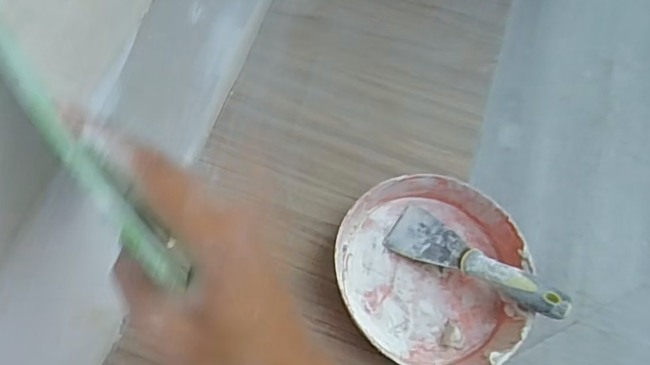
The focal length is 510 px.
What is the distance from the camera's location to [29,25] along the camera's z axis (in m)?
0.222

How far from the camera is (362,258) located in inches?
22.73

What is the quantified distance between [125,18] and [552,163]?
535 millimetres

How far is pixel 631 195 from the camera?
2.102ft

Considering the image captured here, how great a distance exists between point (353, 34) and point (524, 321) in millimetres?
411

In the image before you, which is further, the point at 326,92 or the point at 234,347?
the point at 326,92

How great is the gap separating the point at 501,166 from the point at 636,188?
0.166m

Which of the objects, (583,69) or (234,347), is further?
(583,69)

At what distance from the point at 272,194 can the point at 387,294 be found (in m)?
0.173

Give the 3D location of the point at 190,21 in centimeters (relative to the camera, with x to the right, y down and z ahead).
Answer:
(-11.6, -13.9, 43.3)

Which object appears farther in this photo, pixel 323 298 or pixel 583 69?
pixel 583 69

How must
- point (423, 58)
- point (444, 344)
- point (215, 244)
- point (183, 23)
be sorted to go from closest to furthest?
point (215, 244)
point (183, 23)
point (444, 344)
point (423, 58)

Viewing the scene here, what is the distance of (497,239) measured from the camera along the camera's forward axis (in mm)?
584

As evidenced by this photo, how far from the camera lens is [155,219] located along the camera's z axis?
204 mm

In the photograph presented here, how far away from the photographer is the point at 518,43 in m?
0.705

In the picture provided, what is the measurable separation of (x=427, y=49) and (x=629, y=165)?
29.2cm

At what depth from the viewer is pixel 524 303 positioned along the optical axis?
512 millimetres

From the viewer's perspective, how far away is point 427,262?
581mm

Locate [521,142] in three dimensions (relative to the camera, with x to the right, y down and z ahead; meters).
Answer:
(0.249, -0.051, 0.657)

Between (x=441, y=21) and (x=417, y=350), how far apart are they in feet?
1.435

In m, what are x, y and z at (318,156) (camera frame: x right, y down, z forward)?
(-0.008, -0.031, 0.617)

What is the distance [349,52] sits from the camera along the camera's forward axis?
2.220ft

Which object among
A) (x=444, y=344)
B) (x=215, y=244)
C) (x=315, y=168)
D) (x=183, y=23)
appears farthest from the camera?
(x=315, y=168)
